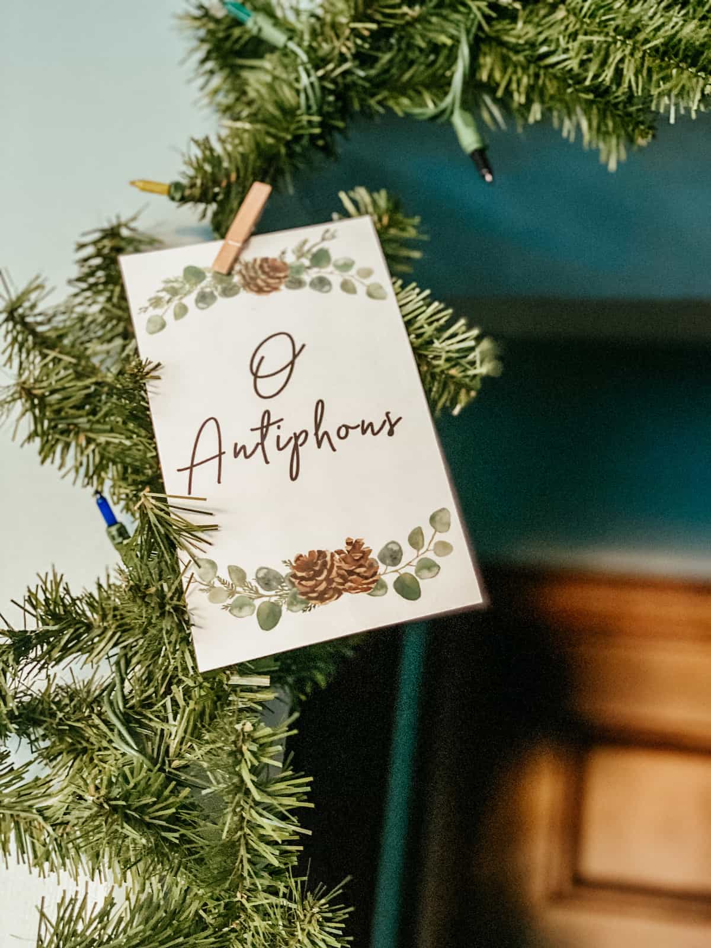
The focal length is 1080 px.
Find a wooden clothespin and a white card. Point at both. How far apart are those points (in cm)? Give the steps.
Wooden clothespin: at (242, 227), depth ≈ 40.4 cm
White card: at (300, 441), depth ≈ 37.9 cm
Difference across the image ≈ 8.5 cm
Depth difference = 40.4 - 37.9 = 2.5 cm
Total distance = √(difference across the image² + depth difference²) = √(8.5² + 2.5²) = 8.9 cm
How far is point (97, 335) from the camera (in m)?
0.412
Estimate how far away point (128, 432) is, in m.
0.384
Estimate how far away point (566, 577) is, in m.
0.382
